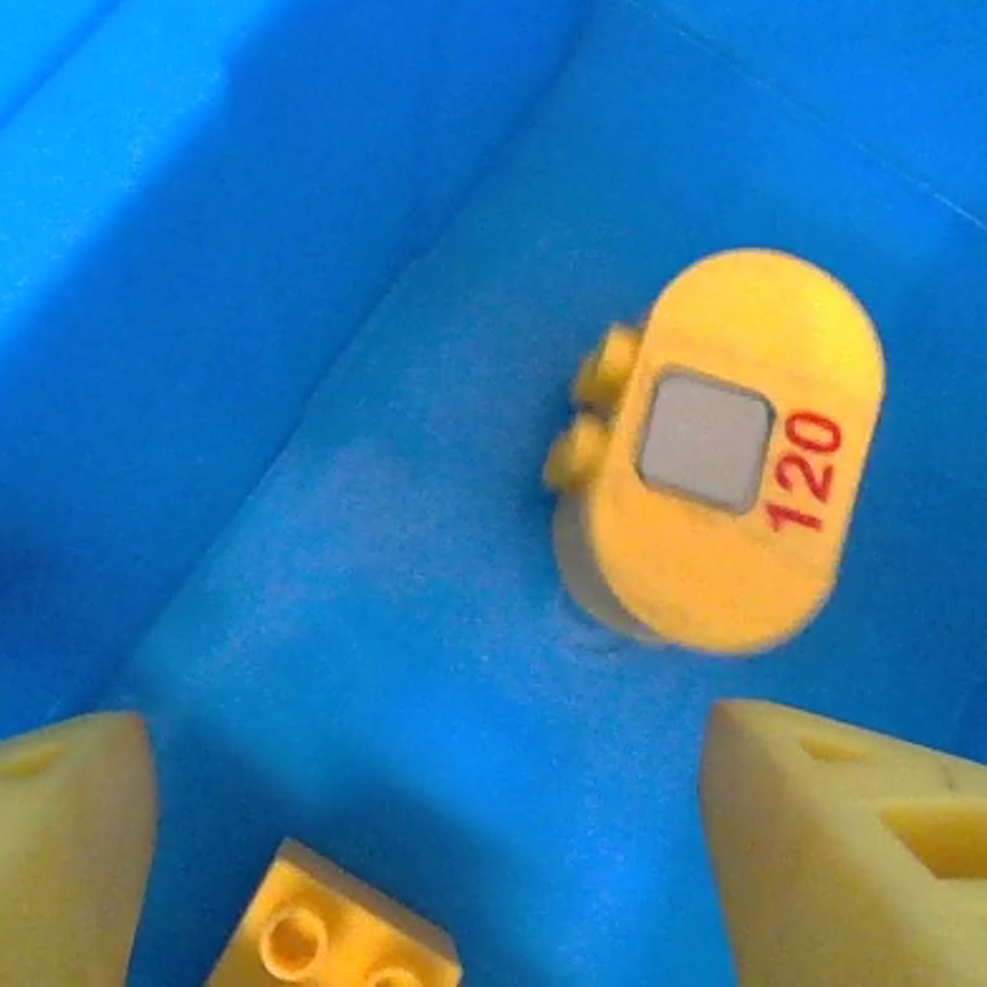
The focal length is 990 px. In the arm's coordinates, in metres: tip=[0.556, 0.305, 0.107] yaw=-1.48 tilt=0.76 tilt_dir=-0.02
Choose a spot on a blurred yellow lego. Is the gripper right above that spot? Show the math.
Blurred yellow lego: pixel (720, 458)
Going straight down, the gripper lands at: (386, 732)
Error right in the image ≈ 0.048 m
Error up in the image ≈ 0.038 m
Image right, in the arm's axes = (cos(yaw), sin(yaw)) = (cos(-1.48), sin(-1.48)) = (0.091, -0.996)
Image up, in the arm's axes = (-sin(yaw), cos(yaw)) = (0.996, 0.091)
Move = error right · image right + error up · image up = 0.048 · (0.091, -0.996) + 0.038 · (0.996, 0.091) = (0.042, -0.044) m
New position = tip + move = (0.556, 0.305) + (0.042, -0.044) = (0.598, 0.261) m
Distance to move = √(0.042² + (-0.044)²) = 0.061 m
Lined up (within 0.02 m)? 0.061 ≥ 0.02, so no
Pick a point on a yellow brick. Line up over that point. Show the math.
Yellow brick: pixel (342, 942)
Going straight down, the gripper lands at: (386, 732)
Error right in the image ≈ -0.008 m
Error up in the image ≈ -0.028 m
Image right, in the arm's axes = (cos(yaw), sin(yaw)) = (cos(-1.48), sin(-1.48)) = (0.091, -0.996)
Image up, in the arm's axes = (-sin(yaw), cos(yaw)) = (0.996, 0.091)
Move = error right · image right + error up · image up = -0.008 · (0.091, -0.996) + (-0.028) · (0.996, 0.091) = (-0.029, 0.005) m
New position = tip + move = (0.556, 0.305) + (-0.029, 0.005) = (0.527, 0.310) m
Distance to move = √((-0.029)² + 0.005²) = 0.029 m
Already lined up (within 0.02 m)? 0.029 ≥ 0.02, so no
